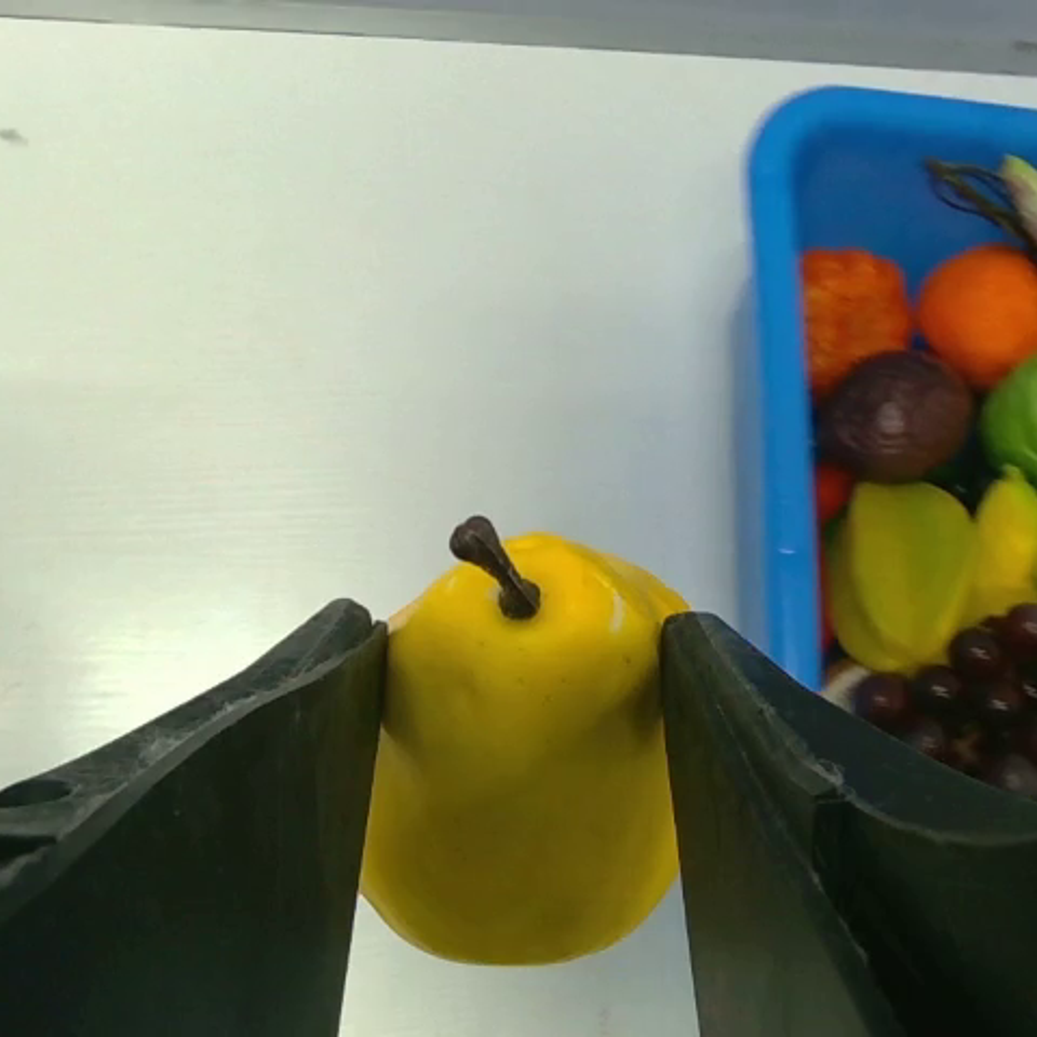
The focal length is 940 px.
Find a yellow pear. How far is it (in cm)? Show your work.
Position in the image: (521, 841)
Edges: (508, 964), (557, 539)
Apparent size = √((557 − 508)² + (964 − 539)²) = 428 px
Physical size ≈ 6.7 cm
Distance from the camera = focal length × physical size / apparent size = 940 × 6.7 / 428 = 14.7 cm
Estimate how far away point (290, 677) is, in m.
0.11
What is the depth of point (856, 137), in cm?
37.7
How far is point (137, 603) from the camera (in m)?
0.41
